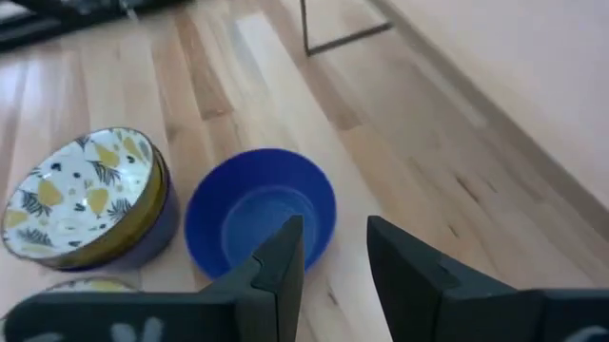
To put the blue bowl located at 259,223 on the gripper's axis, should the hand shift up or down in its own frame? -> Move down.
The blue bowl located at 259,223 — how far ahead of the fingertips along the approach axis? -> Around 15.3 cm to go.
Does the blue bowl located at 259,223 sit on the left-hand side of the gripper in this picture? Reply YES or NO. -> YES
